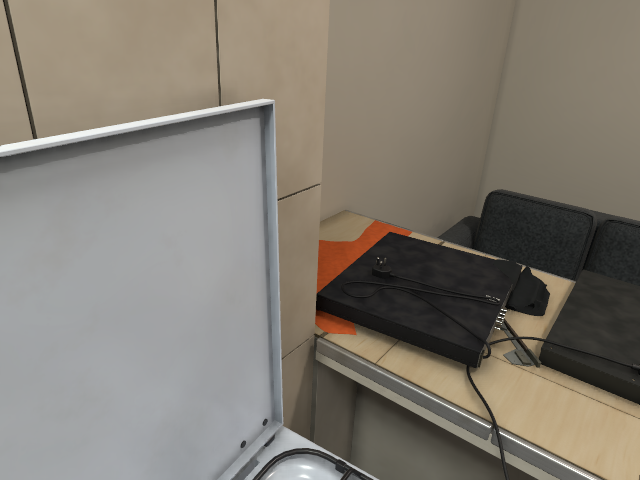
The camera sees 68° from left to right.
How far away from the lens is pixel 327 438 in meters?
1.065

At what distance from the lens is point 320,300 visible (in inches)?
37.16

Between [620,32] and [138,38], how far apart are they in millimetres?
2161

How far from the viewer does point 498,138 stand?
7.820ft

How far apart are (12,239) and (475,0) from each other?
1.896 m

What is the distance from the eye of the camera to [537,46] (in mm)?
2149

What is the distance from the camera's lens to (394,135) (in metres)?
1.597

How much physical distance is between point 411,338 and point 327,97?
0.685 m

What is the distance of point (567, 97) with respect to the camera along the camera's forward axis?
2.142m

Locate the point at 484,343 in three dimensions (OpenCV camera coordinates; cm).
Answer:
(28.5, 17.9, 82.2)

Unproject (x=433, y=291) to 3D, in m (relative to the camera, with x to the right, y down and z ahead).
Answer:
(0.230, 0.104, 0.959)

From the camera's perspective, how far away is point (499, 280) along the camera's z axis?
1023mm

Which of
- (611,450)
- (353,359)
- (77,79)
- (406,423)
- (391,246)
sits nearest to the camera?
(77,79)

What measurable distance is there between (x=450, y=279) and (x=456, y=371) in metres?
0.248

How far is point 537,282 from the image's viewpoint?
1081mm

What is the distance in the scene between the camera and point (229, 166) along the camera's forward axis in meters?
0.526

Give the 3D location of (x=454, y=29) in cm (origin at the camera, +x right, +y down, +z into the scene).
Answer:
(49.0, -76.7, 172.7)

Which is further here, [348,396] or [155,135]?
[348,396]

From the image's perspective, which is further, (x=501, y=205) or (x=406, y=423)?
(x=501, y=205)

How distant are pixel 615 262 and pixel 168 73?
1.803 metres

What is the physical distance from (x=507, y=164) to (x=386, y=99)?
1176 millimetres

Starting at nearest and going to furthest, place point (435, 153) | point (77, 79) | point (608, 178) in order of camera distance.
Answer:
point (77, 79)
point (435, 153)
point (608, 178)

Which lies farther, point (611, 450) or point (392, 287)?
point (392, 287)
